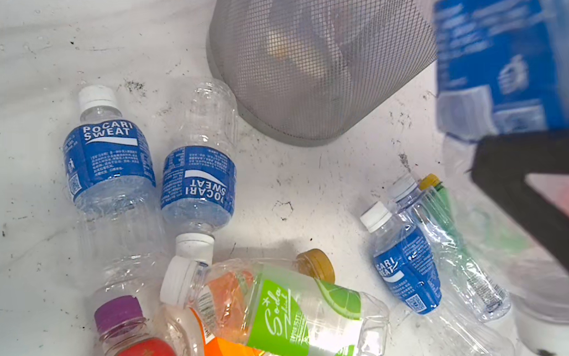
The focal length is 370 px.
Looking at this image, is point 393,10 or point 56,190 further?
point 56,190

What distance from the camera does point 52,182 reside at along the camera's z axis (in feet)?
1.024

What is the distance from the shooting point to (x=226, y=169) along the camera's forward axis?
324 mm

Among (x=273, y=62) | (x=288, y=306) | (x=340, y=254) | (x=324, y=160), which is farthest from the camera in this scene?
(x=324, y=160)

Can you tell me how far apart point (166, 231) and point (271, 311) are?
0.406ft

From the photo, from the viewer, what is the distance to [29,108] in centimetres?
32.8

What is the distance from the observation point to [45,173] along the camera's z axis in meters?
0.313

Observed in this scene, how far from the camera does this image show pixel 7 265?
0.274 meters

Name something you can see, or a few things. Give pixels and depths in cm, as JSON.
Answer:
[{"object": "bin", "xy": [311, 13], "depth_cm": 30.5}]

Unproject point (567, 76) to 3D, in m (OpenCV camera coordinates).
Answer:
(0.085, -0.028, 0.114)

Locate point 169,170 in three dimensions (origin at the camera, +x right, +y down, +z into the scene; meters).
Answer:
(-0.097, -0.005, 0.314)

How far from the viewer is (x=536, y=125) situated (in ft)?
0.397

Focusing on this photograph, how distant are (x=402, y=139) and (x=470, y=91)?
1.383 ft

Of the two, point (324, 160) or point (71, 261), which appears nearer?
point (71, 261)

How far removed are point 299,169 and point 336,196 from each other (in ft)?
0.174

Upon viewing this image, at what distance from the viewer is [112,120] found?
0.970ft

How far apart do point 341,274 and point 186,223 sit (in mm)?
181

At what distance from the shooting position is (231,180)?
1.066 feet
